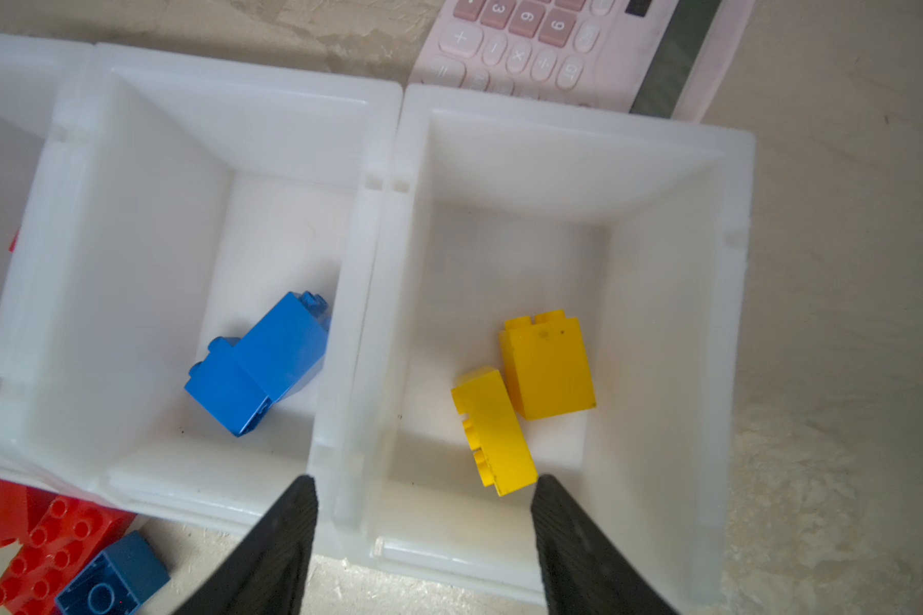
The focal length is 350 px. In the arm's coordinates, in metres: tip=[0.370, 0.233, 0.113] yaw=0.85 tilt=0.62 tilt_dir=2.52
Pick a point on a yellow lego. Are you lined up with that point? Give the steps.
Yellow lego: pixel (494, 434)
Going straight down, the gripper lands at: (433, 431)
Gap right in the picture ≈ 0.029 m
Gap up in the picture ≈ 0.005 m
Picture right, in the arm's axes = (cos(yaw), sin(yaw)) = (cos(0.85), sin(0.85)) = (0.660, 0.751)
Picture up, in the arm's axes = (-sin(yaw), cos(yaw)) = (-0.751, 0.660)
Move = gap right × picture right + gap up × picture up = 0.029 × (0.660, 0.751) + 0.005 × (-0.751, 0.660) = (0.015, 0.025) m
Target = tip + move = (0.370, 0.233) + (0.015, 0.025) = (0.385, 0.258) m
Distance to move = √(0.015² + 0.025²) = 0.029 m
Lined up (within 0.02 m)? 0.029 ≥ 0.02, so no
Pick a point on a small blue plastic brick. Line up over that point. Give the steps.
Small blue plastic brick: pixel (124, 573)
Going straight down, the gripper lands at: (433, 431)
Gap right in the picture ≈ -0.151 m
Gap up in the picture ≈ -0.062 m
Picture right, in the arm's axes = (cos(yaw), sin(yaw)) = (cos(0.85), sin(0.85)) = (0.660, 0.751)
Picture up, in the arm's axes = (-sin(yaw), cos(yaw)) = (-0.751, 0.660)
Move = gap right × picture right + gap up × picture up = -0.151 × (0.660, 0.751) + (-0.062) × (-0.751, 0.660) = (-0.053, -0.154) m
Target = tip + move = (0.370, 0.233) + (-0.053, -0.154) = (0.317, 0.079) m
Distance to move = √((-0.053)² + (-0.154)²) = 0.163 m
Lined up to begin with (within 0.02 m)? 0.163 ≥ 0.02, so no
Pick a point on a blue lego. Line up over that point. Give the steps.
Blue lego: pixel (258, 368)
Going straight down, the gripper lands at: (433, 431)
Gap right in the picture ≈ -0.080 m
Gap up in the picture ≈ 0.032 m
Picture right, in the arm's axes = (cos(yaw), sin(yaw)) = (cos(0.85), sin(0.85)) = (0.660, 0.751)
Picture up, in the arm's axes = (-sin(yaw), cos(yaw)) = (-0.751, 0.660)
Move = gap right × picture right + gap up × picture up = -0.080 × (0.660, 0.751) + 0.032 × (-0.751, 0.660) = (-0.077, -0.039) m
Target = tip + move = (0.370, 0.233) + (-0.077, -0.039) = (0.293, 0.194) m
Distance to move = √((-0.077)² + (-0.039)²) = 0.086 m
Lined up to begin with (within 0.02 m)? 0.086 ≥ 0.02, so no
